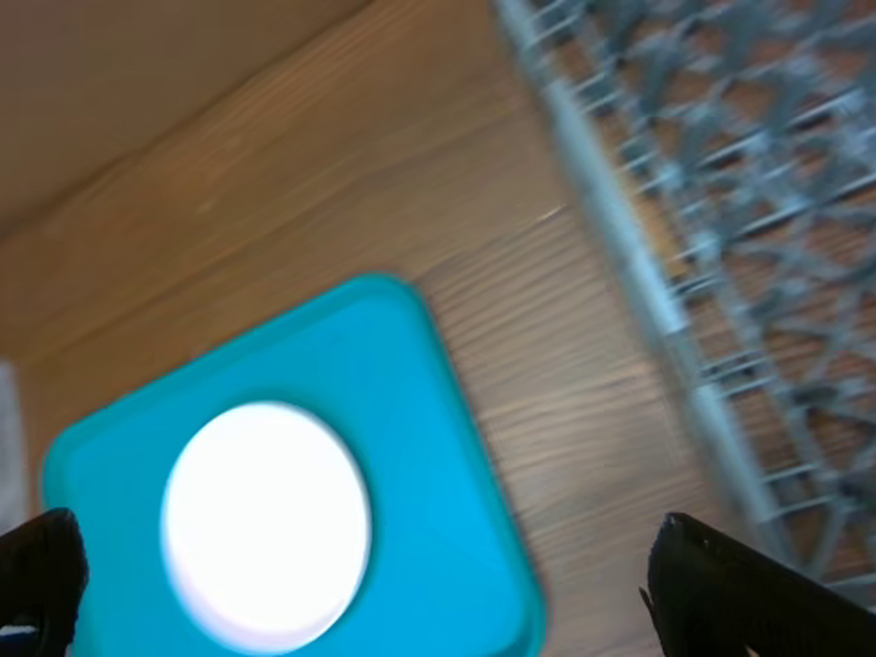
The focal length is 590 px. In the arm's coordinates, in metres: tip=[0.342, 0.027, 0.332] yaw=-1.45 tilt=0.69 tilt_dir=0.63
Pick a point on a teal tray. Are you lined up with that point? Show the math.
Teal tray: pixel (344, 358)
Spot straight below the gripper: (553, 452)
Offset right in the image ≈ -0.161 m
Offset up in the image ≈ 0.071 m
Image right, in the arm's axes = (cos(yaw), sin(yaw)) = (cos(-1.45), sin(-1.45)) = (0.121, -0.993)
Image up, in the arm's axes = (-sin(yaw), cos(yaw)) = (0.993, 0.121)
Move = offset right · image right + offset up · image up = -0.161 · (0.121, -0.993) + 0.071 · (0.993, 0.121) = (0.051, 0.168) m
Goal = tip + move = (0.342, 0.027) + (0.051, 0.168) = (0.393, 0.195) m
Distance to move = √(0.051² + 0.168²) = 0.176 m
Lined up (within 0.02 m)? 0.176 ≥ 0.02, so no
